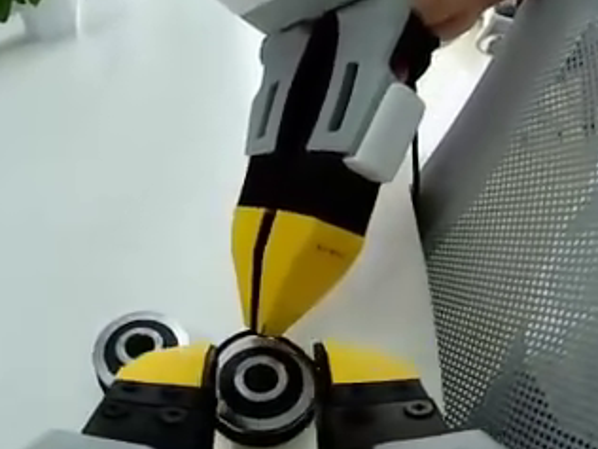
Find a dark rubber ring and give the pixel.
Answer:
(265, 359)

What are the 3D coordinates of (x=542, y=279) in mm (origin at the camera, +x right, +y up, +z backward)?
(112, -29, -160)

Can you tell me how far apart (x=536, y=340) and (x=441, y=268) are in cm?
8.3

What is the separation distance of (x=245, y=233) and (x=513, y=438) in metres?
0.146

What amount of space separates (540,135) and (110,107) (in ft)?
1.222

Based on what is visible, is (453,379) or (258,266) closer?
(258,266)

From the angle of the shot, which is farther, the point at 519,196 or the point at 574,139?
the point at 519,196

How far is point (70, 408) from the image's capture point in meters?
0.140

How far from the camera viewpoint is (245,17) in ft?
0.519

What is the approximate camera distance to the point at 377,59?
12.2cm

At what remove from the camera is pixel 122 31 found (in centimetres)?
60.3

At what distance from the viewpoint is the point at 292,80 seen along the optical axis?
157 millimetres

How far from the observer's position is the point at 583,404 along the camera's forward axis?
11.8 cm

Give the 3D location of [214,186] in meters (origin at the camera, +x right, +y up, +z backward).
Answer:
(-0.056, 0.025, -0.264)

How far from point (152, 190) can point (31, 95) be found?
291mm

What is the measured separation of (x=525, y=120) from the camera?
0.627 feet

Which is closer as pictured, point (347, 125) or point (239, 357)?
point (347, 125)

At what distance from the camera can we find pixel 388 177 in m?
0.132
